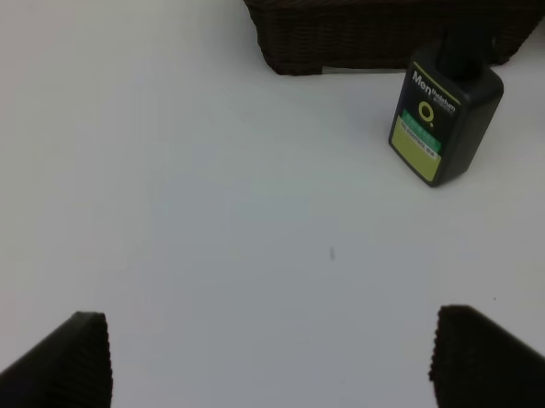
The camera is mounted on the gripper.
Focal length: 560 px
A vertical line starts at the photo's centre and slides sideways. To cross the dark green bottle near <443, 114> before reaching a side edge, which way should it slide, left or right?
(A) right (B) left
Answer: (A) right
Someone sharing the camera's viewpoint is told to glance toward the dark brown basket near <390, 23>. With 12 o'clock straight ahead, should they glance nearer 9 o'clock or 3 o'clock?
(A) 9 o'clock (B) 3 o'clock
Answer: (B) 3 o'clock
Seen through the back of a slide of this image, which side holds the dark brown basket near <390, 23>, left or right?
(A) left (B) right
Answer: (A) left
